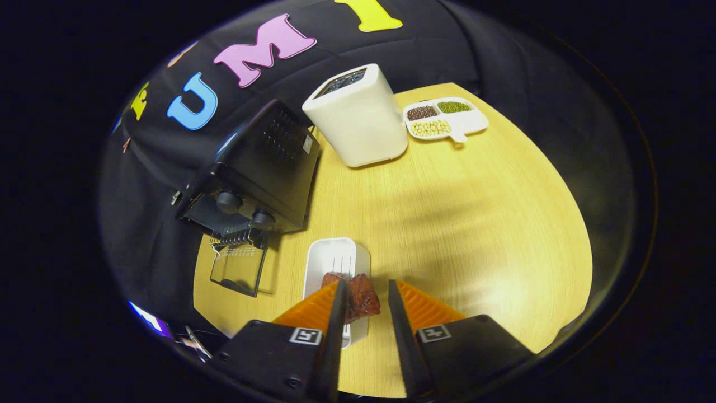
1. depth of the white divided dish at (x=447, y=118)
Measure in inches.
10.0
2. Straight-line distance, the tall white container at (x=361, y=121) to the wooden table at (x=475, y=223)? Measure in inches.
8.4
3. Tell me the distance from the viewpoint to the black toaster oven at (x=257, y=167). Measure in inches.
8.7
4. What's the camera-distance offset of the white oblong tray at (x=335, y=257) beyond the spot at (x=465, y=294)? Measure in inches.
3.3
5. In three-dimensional space, how far apart are the black toaster oven at (x=257, y=167) and the white oblong tray at (x=335, y=257)? Measure in inches.
7.2
